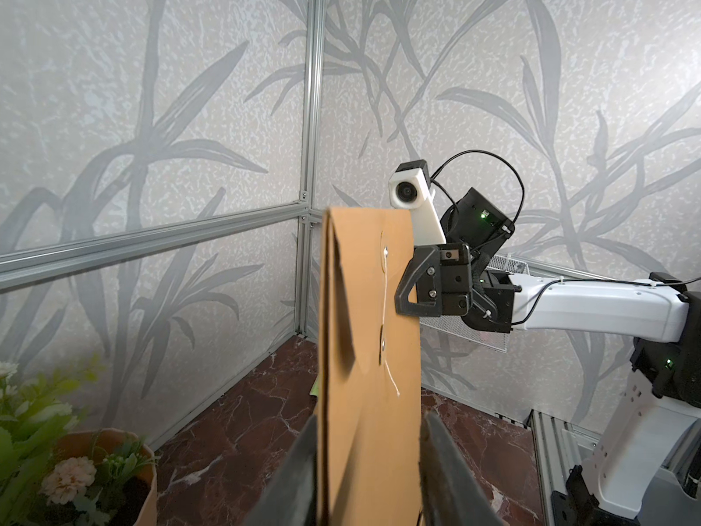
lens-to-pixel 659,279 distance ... 14.4 in
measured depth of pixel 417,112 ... 27.9 in
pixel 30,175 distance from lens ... 15.4 in
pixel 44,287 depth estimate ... 17.0 in
